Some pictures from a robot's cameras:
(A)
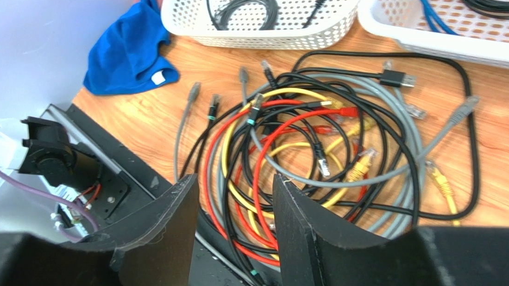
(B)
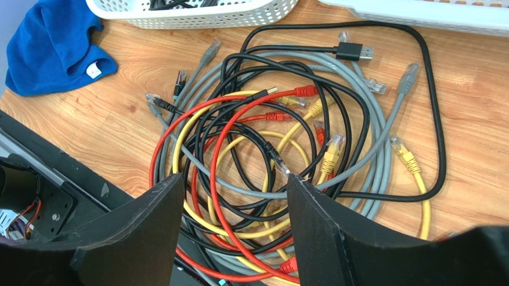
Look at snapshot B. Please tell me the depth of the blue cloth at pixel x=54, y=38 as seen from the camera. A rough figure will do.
About 54 centimetres.

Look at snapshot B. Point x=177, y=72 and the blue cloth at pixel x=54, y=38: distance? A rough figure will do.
About 28 centimetres.

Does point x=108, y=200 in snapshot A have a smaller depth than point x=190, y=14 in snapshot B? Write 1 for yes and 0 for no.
0

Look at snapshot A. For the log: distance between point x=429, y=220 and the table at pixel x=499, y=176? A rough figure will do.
About 8 centimetres.

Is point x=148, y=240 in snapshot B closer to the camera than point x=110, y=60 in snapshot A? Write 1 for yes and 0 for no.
1

